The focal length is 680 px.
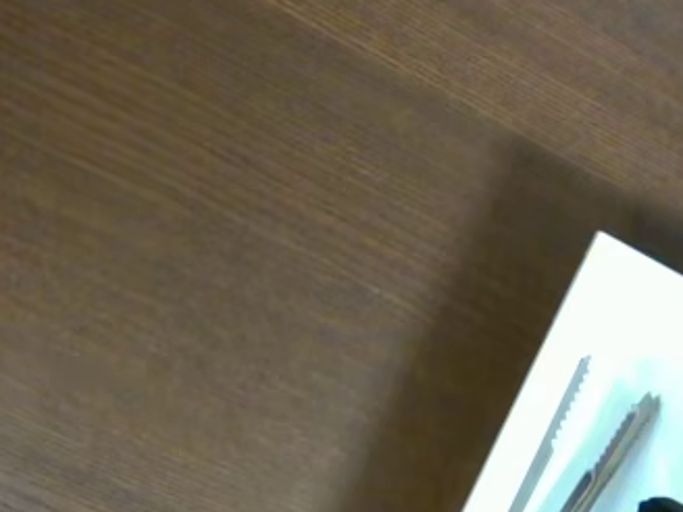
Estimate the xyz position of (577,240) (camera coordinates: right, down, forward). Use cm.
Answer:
(11.8, -0.7, 34.3)

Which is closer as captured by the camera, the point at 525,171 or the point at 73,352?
the point at 73,352

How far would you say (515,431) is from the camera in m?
0.28

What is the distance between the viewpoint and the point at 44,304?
304 mm

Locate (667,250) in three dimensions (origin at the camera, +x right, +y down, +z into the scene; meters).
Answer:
(0.166, -0.002, 0.350)

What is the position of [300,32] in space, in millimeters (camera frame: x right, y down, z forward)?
(-20, -106, 328)

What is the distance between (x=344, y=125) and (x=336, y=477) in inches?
6.64

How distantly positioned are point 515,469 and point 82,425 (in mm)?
194

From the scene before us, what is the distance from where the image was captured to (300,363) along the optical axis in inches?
12.58

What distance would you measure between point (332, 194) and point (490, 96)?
93 mm

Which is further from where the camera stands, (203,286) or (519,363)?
(519,363)

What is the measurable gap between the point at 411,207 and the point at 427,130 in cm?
3.8

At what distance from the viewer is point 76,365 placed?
304mm

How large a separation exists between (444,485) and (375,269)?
0.365 ft

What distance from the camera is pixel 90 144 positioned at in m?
0.31

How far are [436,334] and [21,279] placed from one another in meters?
0.20

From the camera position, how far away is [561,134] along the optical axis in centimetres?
34.5

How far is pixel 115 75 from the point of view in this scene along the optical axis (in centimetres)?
31.4

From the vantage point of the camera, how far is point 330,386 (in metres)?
0.32

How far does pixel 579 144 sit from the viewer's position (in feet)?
1.13

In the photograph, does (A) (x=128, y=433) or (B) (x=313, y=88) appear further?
(B) (x=313, y=88)
